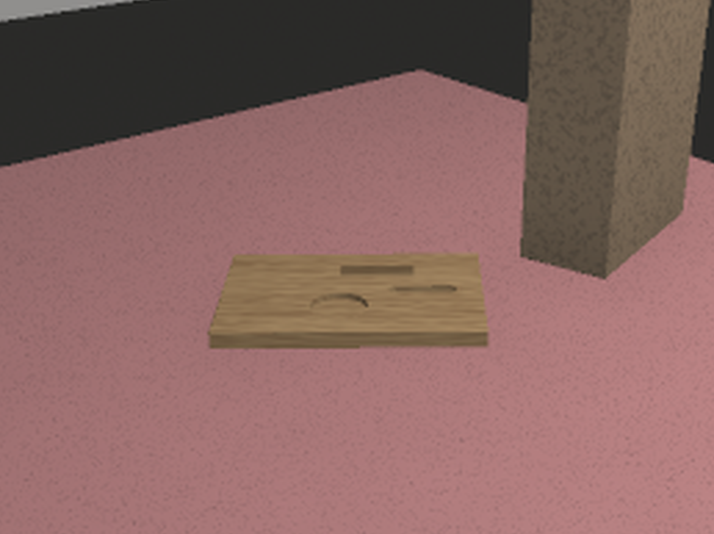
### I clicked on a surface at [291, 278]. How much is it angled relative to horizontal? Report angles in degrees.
0 degrees

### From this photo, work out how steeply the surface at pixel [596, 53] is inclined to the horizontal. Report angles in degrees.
90 degrees

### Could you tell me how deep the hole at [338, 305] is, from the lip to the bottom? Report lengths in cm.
0.4 cm

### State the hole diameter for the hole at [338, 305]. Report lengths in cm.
2.9 cm

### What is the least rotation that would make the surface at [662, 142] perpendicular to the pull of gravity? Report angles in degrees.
90 degrees

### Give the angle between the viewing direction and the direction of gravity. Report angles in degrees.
65 degrees

